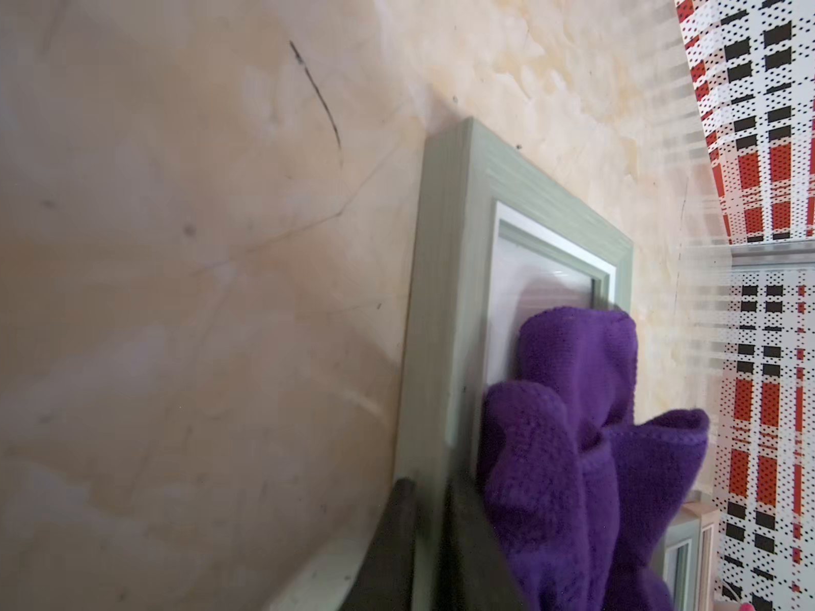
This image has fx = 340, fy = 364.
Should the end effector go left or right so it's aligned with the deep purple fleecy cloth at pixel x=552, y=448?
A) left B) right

B) right

